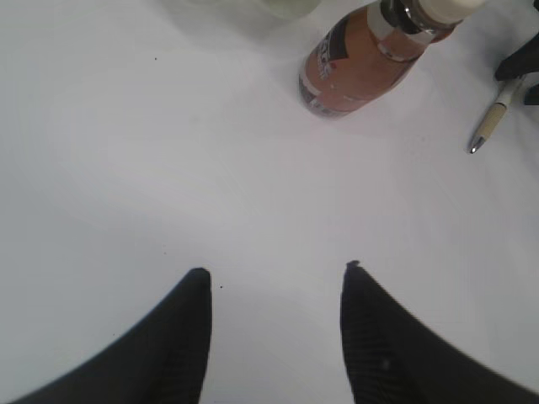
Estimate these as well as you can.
How far does the coffee seen at 362,58 sit to either side of the jaws? I need it in centimetres.
=> Right 5.1 centimetres
how far ahead along the gripper direction is the pen seen at 493,118
I need it in centimetres.
=> 27.0 centimetres
To point directly at the coffee seen at 362,58, which way does the arm need to shift in the wrist camera view, upward or downward?
=> Up
Should the jaws be shifted right to match up with the pen seen at 493,118?
=> Yes
How far should I advance the hand so its fingertips are level with the coffee seen at 362,58? I need it in centimetres.
=> 15.5 centimetres
